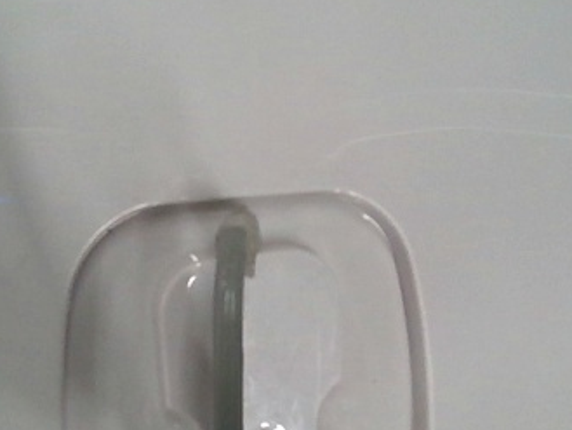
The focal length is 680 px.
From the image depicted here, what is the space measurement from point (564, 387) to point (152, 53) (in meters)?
0.160

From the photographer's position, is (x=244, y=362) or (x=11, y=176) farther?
(x=244, y=362)

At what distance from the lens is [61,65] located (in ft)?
0.508

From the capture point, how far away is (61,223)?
159 mm

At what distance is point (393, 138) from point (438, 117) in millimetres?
15

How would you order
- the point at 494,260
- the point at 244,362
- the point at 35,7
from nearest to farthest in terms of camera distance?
the point at 35,7
the point at 244,362
the point at 494,260

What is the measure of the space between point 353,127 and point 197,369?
0.076 m

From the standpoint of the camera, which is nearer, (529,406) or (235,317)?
(235,317)

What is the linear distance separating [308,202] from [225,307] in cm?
3.8

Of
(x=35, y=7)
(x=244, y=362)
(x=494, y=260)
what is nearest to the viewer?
(x=35, y=7)

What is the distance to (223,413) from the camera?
15.2cm

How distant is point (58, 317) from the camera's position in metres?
0.160

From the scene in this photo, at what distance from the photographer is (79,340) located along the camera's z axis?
0.533 feet

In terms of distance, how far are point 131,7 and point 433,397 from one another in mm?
136

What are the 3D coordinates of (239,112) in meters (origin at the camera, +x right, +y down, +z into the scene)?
(-0.012, -0.026, 0.171)

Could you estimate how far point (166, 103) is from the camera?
6.48 inches

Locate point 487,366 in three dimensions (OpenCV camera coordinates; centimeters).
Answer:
(6.1, 4.6, 20.3)

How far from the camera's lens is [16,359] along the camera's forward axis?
0.156 meters

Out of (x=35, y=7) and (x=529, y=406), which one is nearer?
(x=35, y=7)

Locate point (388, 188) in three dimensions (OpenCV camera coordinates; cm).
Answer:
(2.8, -0.7, 18.8)

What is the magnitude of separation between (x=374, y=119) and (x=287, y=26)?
0.034 metres

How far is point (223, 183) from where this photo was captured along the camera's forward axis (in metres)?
0.172

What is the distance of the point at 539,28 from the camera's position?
0.648 feet
